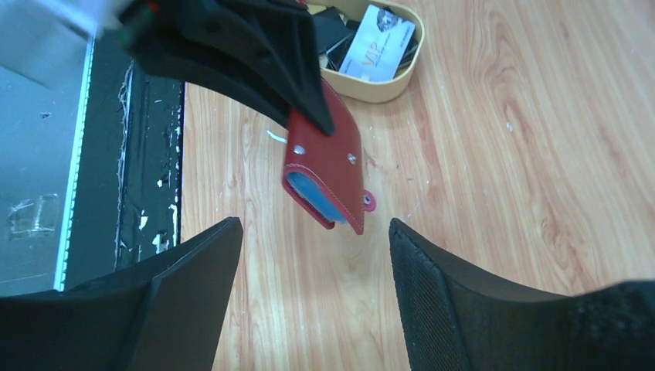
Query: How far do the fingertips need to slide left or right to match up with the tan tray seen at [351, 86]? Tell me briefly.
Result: Maybe 1.3 inches right.
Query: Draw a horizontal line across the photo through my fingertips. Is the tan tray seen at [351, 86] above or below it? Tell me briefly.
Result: The tan tray seen at [351, 86] appears above the fingertips in the photo.
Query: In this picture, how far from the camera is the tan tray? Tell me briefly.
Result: Close to 13.4 inches.
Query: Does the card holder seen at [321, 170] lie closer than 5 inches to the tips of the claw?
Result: Yes.
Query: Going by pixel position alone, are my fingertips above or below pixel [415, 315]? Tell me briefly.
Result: In the picture, the fingertips are above pixel [415, 315].
